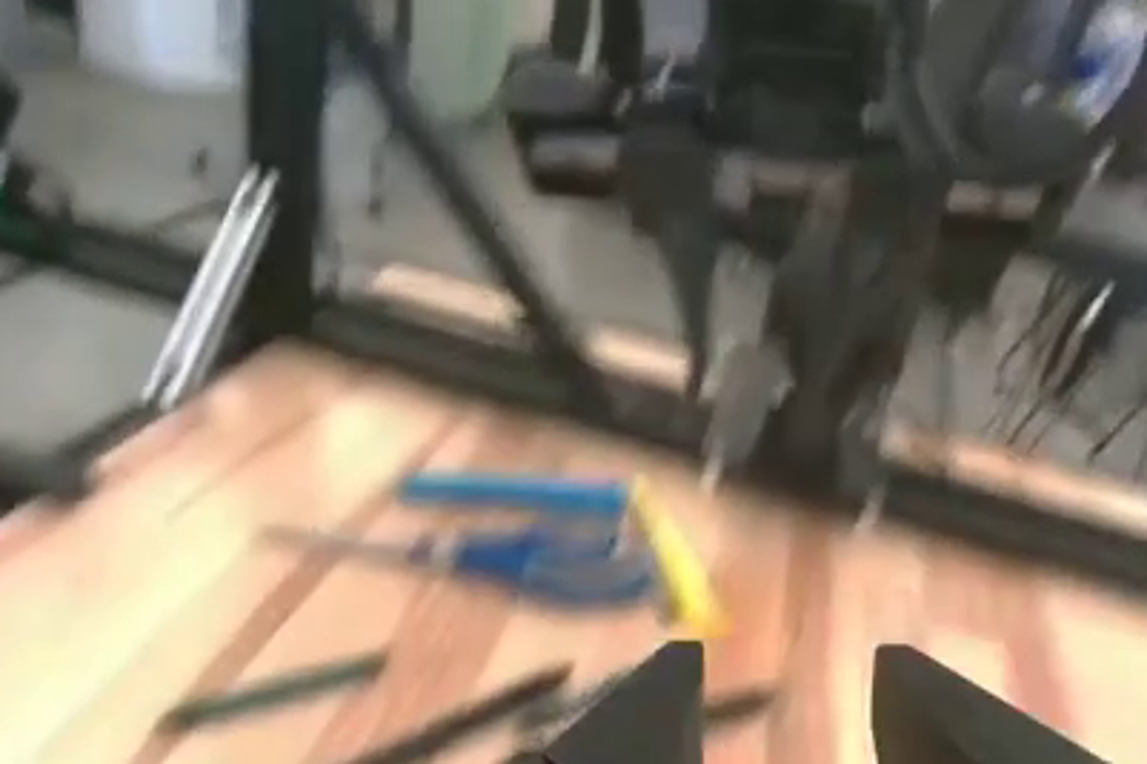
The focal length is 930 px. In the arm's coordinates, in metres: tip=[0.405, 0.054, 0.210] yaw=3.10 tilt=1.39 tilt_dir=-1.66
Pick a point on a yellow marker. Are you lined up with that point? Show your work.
Yellow marker: at (679, 573)
Going straight down, the gripper lands: below the picture
Gap right in the picture ~ 0.038 m
Gap up in the picture ~ 0.338 m
Picture right, in the arm's axes = (cos(yaw), sin(yaw)) = (cos(3.10), sin(3.10)) = (-0.999, 0.042)
Picture up, in the arm's axes = (-sin(yaw), cos(yaw)) = (-0.042, -0.999)
Move = gap right * picture right + gap up * picture up = 0.038 * (-0.999, 0.042) + 0.338 * (-0.042, -0.999) = (-0.052, -0.336) m
Goal = tip + move = (0.405, 0.054) + (-0.052, -0.336) = (0.353, -0.282) m
Distance to move = sqrt((-0.052)**2 + (-0.336)**2) = 0.340 m
Lined up (within 0.02 m)? 0.340 >= 0.02, so no
